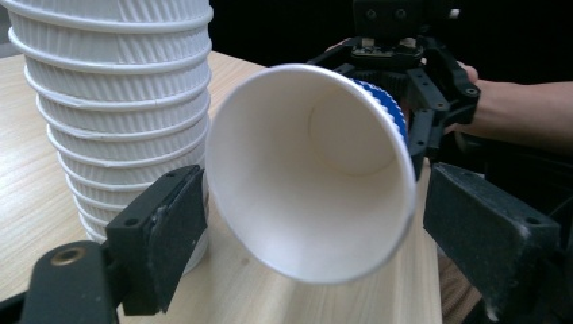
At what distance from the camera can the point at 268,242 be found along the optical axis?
12.2 cm

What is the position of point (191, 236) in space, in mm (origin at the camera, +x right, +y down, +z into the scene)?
(-28, 22, 86)

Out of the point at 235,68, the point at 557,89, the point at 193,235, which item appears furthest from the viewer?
the point at 235,68

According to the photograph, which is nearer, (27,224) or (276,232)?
(276,232)

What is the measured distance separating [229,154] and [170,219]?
0.157 ft

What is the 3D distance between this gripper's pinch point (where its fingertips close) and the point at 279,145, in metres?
0.030

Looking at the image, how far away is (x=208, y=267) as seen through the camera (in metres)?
0.217

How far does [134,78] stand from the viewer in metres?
0.115

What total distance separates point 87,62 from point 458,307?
1.140 feet

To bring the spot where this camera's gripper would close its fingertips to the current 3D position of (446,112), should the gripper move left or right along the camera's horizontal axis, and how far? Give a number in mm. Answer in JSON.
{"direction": "right", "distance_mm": 76}

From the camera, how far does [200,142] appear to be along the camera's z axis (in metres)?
0.161

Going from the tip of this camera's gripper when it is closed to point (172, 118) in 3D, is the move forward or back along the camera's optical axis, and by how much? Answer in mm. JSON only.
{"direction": "forward", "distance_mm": 20}

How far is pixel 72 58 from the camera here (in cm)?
10.8

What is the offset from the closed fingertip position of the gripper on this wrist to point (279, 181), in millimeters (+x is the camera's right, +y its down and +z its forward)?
(-13, 2, 24)

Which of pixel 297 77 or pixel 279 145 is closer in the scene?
pixel 297 77

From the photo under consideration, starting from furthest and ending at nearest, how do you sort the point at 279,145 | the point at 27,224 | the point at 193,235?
the point at 27,224 > the point at 279,145 > the point at 193,235

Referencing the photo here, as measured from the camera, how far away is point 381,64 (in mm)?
199

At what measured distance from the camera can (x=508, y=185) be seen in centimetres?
39.2

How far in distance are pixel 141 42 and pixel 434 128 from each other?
143mm

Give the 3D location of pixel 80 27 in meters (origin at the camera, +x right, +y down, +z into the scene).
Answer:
(-0.072, -0.047, 0.102)

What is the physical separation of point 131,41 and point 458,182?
0.396ft

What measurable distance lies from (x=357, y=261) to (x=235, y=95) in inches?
2.84

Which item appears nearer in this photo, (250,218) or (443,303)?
(250,218)

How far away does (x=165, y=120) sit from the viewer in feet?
0.433

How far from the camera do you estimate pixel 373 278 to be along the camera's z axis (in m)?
0.234

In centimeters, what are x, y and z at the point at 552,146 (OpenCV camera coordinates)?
(30.3, -1.8, 33.3)
